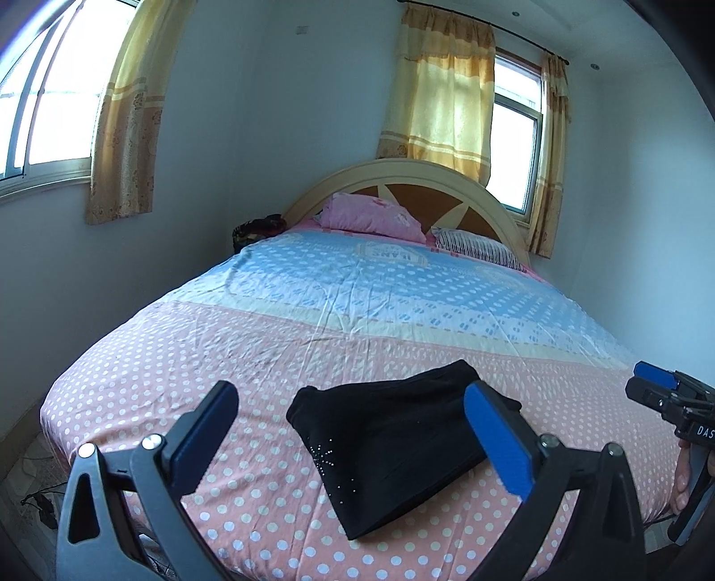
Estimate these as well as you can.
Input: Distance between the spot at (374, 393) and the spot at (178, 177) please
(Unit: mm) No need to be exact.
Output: 1559 mm
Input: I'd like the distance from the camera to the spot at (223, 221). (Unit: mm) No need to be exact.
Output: 1879 mm
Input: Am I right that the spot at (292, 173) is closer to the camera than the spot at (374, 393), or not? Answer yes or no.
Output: no
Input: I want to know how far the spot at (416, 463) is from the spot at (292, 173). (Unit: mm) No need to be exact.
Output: 2002 mm
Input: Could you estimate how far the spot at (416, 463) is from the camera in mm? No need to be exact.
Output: 236 mm
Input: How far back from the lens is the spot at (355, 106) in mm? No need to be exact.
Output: 1579 mm
